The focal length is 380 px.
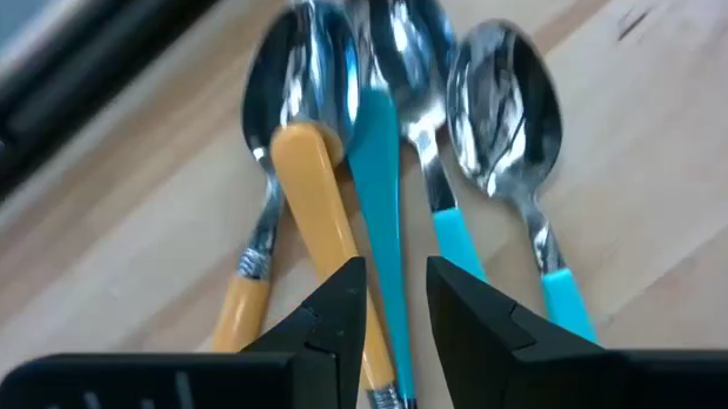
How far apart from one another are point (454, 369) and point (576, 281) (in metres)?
0.075

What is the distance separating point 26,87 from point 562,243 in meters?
0.197

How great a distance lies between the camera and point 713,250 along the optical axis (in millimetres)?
130

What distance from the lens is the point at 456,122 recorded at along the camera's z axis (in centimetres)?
12.6

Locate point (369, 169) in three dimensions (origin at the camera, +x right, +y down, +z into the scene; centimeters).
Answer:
(0.2, -1.2, 13.0)

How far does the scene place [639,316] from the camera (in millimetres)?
132

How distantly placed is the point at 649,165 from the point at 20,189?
233 mm

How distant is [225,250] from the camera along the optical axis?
14.1 cm

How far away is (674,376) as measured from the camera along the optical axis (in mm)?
35

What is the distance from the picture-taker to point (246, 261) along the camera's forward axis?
0.137m

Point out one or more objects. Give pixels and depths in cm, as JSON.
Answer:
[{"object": "orange-handled spoon", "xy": [312, 188], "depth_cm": 12.7}, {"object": "teal handle", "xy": [378, 229], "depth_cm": 13.1}]

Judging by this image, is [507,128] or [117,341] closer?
[507,128]

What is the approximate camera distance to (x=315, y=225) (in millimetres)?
129

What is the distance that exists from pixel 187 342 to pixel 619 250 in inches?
6.33

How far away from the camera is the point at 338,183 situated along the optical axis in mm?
136

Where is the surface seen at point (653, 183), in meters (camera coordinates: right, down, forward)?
(0.100, -0.007, 0.131)
